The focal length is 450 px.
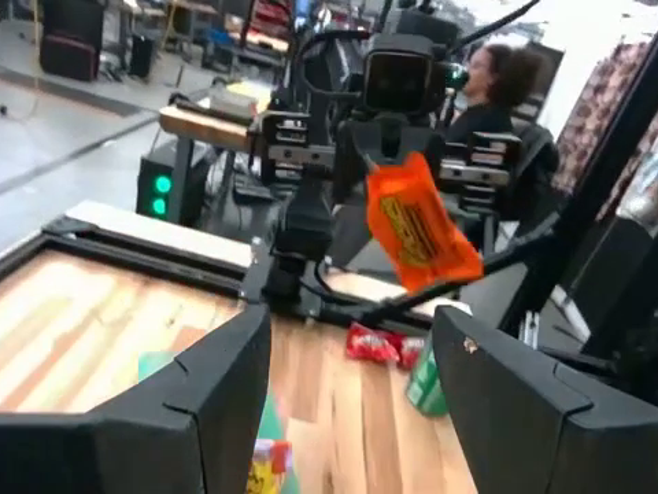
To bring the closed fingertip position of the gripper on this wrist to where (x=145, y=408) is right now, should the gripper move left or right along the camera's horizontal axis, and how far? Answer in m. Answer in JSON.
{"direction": "left", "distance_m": 0.032}

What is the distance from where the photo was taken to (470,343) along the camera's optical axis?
85 millimetres

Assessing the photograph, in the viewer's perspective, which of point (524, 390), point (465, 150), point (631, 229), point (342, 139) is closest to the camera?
point (524, 390)

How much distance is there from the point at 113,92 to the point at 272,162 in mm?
5480

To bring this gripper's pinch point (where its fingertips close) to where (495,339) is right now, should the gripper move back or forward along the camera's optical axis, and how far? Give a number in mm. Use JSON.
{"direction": "back", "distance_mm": 24}

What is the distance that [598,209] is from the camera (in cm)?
59.0

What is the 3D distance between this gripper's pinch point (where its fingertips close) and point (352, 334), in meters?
0.572

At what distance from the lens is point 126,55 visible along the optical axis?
5178mm

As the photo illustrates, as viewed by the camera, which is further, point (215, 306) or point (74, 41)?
point (74, 41)

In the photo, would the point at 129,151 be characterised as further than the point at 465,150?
Yes

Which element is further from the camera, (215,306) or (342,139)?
(215,306)

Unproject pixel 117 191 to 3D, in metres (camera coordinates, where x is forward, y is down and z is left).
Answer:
(2.896, -0.367, 1.404)

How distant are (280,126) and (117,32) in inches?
230.37

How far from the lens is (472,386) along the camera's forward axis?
85mm

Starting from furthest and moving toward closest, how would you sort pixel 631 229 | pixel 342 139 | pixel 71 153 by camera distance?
pixel 71 153 > pixel 631 229 > pixel 342 139

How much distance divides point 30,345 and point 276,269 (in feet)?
1.075

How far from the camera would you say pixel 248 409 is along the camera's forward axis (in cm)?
8.2

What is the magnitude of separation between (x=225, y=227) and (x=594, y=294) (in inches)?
88.71

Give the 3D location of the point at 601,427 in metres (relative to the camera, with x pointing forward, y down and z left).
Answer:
(0.056, 0.023, -0.034)

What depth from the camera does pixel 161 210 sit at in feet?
7.158

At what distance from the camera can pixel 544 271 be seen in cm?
63.7

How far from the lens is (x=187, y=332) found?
23.18 inches

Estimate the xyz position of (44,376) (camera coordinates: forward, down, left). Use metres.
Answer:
(0.464, 0.139, 0.306)

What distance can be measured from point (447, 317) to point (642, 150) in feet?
11.569

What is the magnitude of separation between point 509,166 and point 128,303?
516mm

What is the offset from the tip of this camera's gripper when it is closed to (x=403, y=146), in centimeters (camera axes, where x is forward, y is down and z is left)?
(18.1, -8.5, -4.1)

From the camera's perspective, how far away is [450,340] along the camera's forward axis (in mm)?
95
